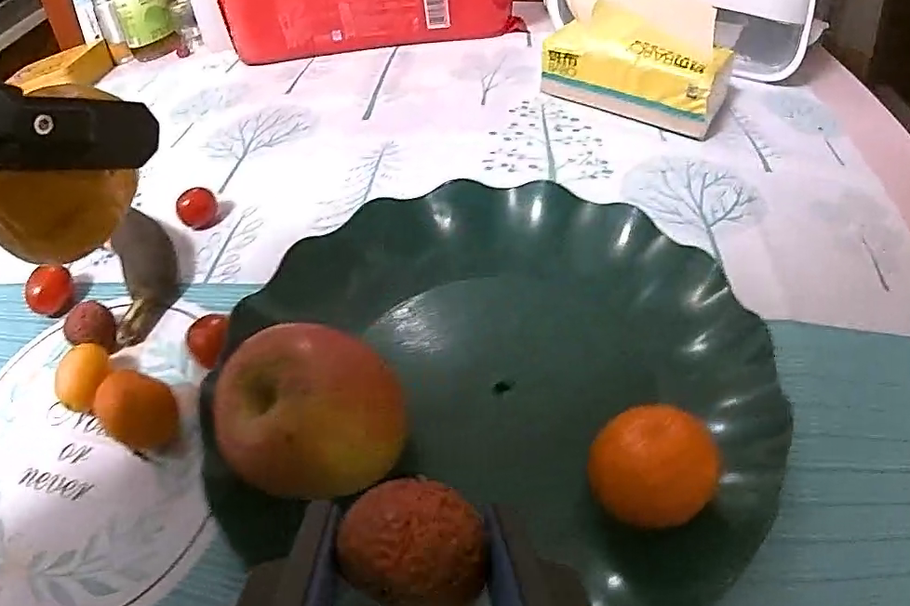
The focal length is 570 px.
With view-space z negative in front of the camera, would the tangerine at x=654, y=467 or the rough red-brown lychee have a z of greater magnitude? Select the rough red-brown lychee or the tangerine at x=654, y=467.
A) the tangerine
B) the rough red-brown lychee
A) the tangerine

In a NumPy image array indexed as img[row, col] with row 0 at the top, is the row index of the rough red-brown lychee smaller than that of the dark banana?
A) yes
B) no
B) no

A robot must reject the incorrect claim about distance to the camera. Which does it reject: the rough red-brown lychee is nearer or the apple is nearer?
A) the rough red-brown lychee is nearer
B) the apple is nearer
B) the apple is nearer

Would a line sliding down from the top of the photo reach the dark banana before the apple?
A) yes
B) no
A) yes

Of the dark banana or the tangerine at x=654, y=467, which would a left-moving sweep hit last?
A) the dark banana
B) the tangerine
A) the dark banana

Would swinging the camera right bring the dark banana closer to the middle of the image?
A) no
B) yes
A) no

